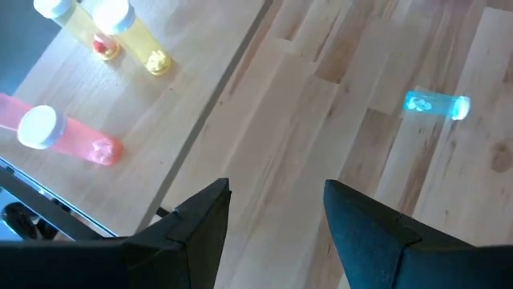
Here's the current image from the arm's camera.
Gripper needs to face the pink bottle @ (49, 131). What's the shift across and up/down? Reply in plain English.
=> To center the pink bottle @ (49, 131) on the tool axis, the gripper moves 134 millimeters left and 12 millimeters up.
How far must the jaws travel forward to reach the level of the pink bottle @ (49, 131)? Reply in plain English.
=> Only counting the approach direction, the pink bottle @ (49, 131) is forward of the fingertip plane by 49 millimeters.
